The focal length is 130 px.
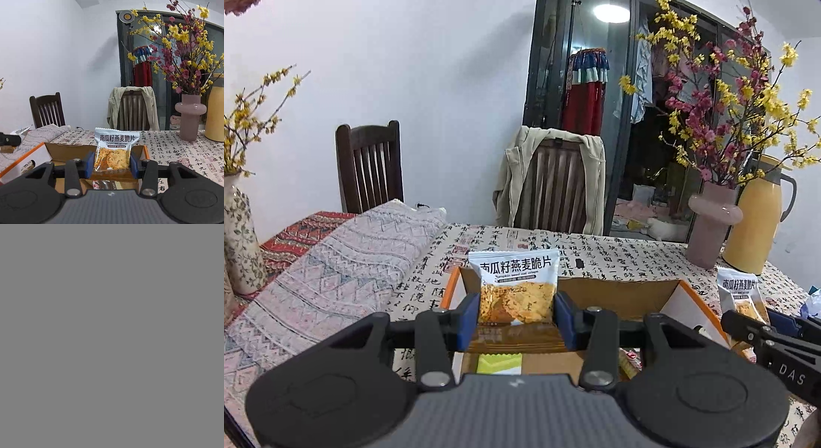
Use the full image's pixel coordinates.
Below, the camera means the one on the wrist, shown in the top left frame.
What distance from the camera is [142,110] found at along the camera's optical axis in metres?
1.37

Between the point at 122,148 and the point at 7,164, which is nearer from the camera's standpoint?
the point at 122,148

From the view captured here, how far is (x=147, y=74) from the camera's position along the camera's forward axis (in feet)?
4.62

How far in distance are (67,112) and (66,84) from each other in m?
0.34

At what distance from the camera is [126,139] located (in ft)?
0.49

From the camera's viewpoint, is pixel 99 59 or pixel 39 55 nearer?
pixel 39 55

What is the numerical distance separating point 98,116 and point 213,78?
1714mm

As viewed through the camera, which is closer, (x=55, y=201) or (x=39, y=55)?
(x=55, y=201)

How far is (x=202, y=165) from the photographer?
0.30 metres

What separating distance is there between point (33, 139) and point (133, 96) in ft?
3.64

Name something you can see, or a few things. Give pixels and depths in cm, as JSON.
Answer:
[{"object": "brown wrapped snack", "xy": [106, 185], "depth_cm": 24.9}, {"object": "calligraphy cloth", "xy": [197, 155], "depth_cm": 36.4}, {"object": "yellow thermos", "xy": [220, 110], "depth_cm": 42.2}]

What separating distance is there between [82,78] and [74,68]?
0.23m

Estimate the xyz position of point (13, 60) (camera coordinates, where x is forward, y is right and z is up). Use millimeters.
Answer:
(662, -705, 394)

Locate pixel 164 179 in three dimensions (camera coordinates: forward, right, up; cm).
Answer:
(27.7, 13.6, -17.1)

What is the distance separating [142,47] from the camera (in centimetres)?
134.4

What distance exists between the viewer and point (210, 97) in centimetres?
47.9

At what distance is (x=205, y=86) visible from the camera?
17.61 inches

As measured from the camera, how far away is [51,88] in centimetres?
116.8
